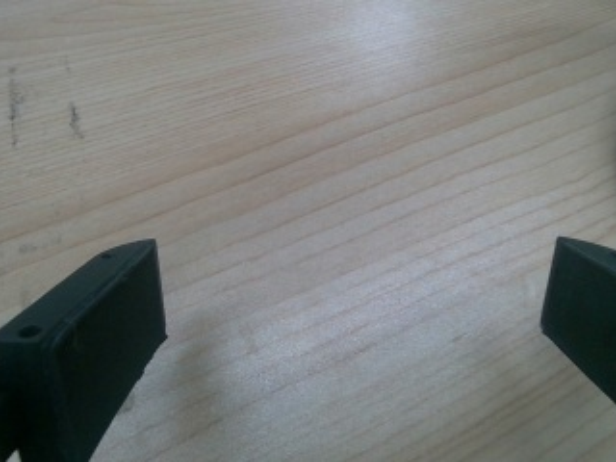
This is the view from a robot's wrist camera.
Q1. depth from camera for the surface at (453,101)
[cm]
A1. 15.3 cm.

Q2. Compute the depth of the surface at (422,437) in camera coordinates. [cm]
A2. 10.1 cm.

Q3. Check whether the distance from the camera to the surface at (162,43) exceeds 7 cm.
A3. Yes.

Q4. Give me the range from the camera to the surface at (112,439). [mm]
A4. 102 mm.

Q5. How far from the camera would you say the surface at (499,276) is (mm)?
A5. 120 mm.

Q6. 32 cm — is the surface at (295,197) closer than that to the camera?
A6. Yes.

